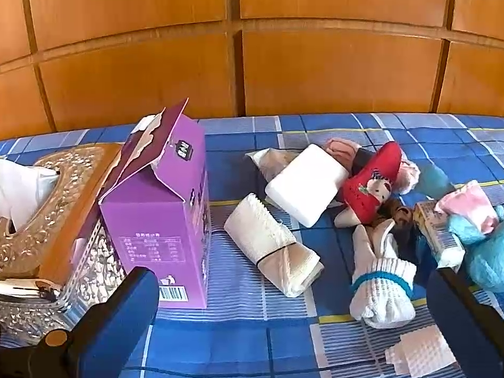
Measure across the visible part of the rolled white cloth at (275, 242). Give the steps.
True span ≈ 4.5 cm
Edges: (255, 264), (289, 229)
Span in pixels = √((289 - 255)² + (264 - 229)²) = 49 px
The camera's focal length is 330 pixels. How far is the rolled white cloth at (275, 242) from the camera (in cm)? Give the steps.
Distance from the camera = focal length × true span / span in pixels = 330 × 4.5 / 49 = 30.3 cm
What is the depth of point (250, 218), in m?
0.31
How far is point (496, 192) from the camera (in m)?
0.39
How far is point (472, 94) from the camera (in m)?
0.61
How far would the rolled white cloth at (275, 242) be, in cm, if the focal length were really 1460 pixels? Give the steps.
Distance from the camera = focal length × true span / span in pixels = 1460 × 4.5 / 49 = 134.1 cm
